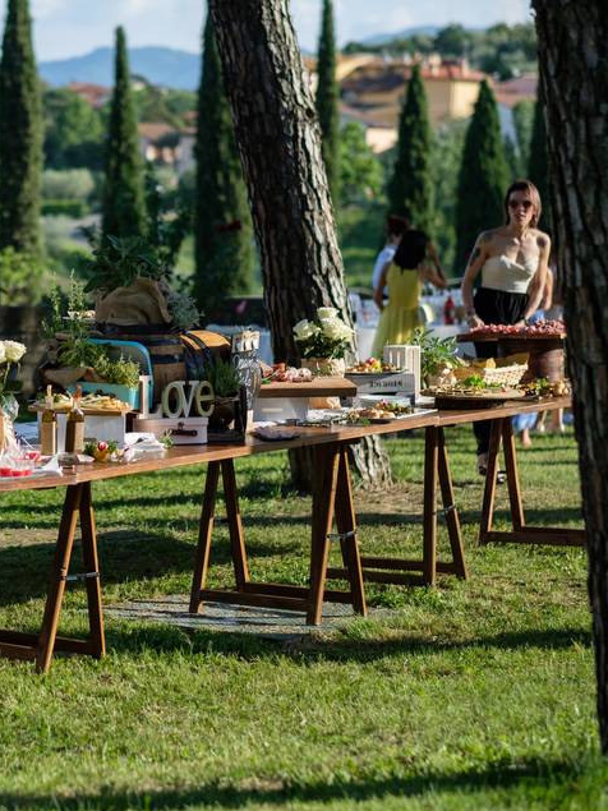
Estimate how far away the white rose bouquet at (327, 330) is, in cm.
1307.4
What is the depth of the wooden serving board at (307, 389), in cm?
1232.1
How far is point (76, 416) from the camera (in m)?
10.17
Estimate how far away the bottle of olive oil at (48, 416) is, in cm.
1019.5
